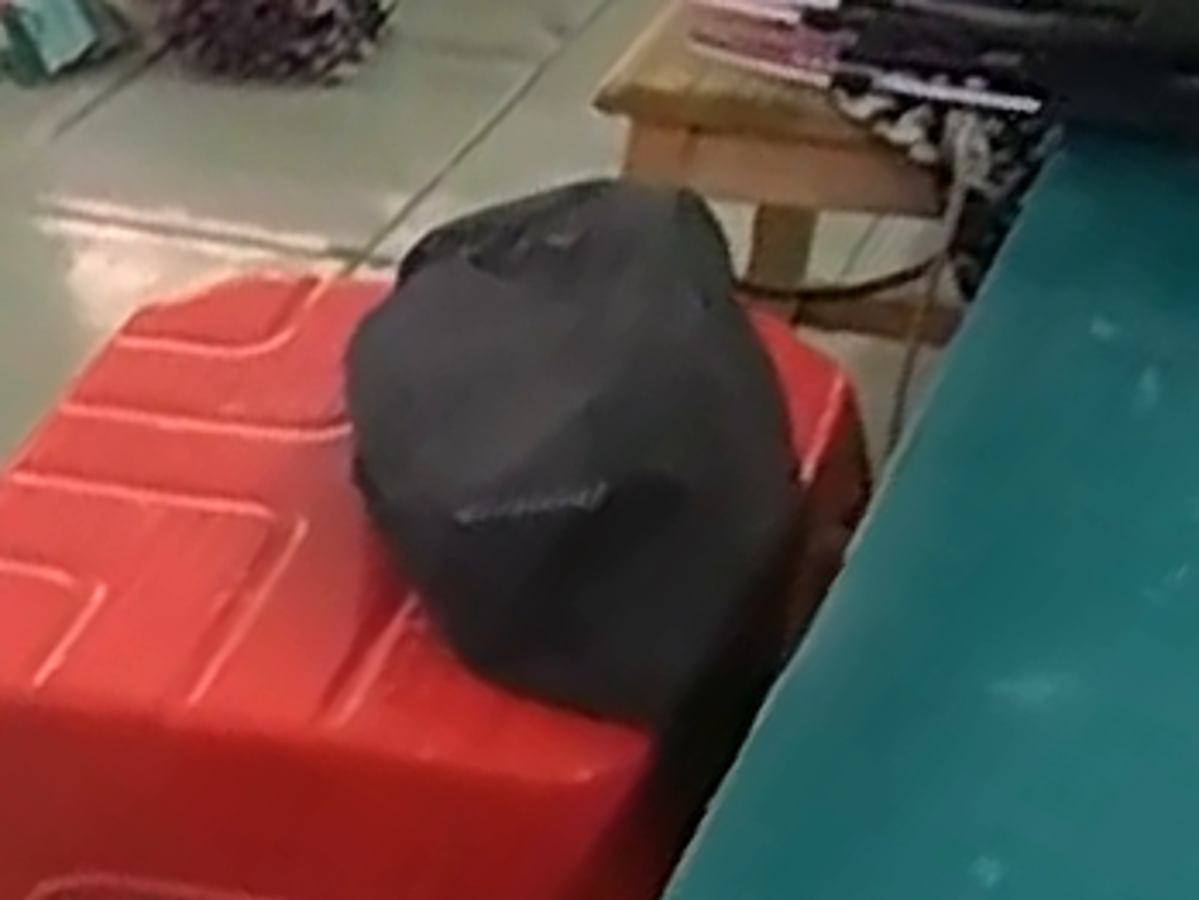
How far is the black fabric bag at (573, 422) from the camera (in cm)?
73.2
